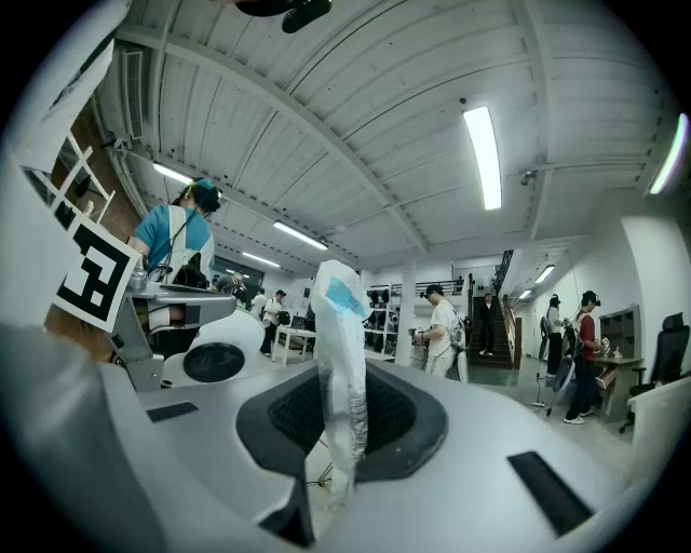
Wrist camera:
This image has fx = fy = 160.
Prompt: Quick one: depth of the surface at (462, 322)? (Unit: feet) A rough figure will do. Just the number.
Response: 5

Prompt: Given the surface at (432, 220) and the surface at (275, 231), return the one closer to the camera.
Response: surface at (432, 220)

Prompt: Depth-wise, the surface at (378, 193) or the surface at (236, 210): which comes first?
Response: surface at (378, 193)

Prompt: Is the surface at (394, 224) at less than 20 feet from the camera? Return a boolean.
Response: True

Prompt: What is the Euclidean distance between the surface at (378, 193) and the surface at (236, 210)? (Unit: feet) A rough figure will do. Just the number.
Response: 9

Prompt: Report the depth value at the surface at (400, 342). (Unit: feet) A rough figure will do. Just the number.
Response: 10

